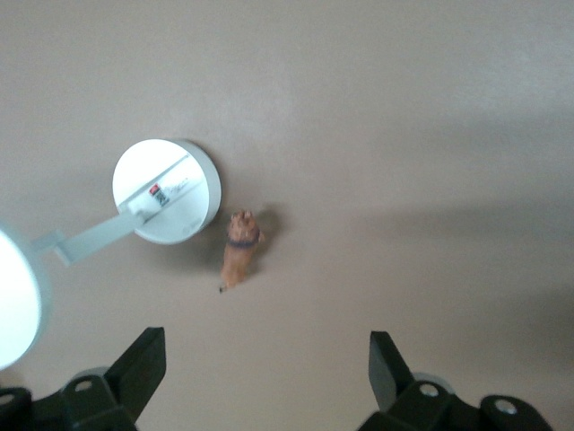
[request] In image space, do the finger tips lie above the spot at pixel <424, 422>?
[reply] Yes.
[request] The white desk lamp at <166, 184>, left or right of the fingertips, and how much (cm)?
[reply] 13.1 cm left, approximately.
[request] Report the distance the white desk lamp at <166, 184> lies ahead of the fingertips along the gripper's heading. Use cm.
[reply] Close to 23.9 cm.
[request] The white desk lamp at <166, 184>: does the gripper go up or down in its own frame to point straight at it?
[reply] Move the gripper up.
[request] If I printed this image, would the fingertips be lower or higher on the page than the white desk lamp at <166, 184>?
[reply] In the image, the fingertips appear lower than the white desk lamp at <166, 184>.
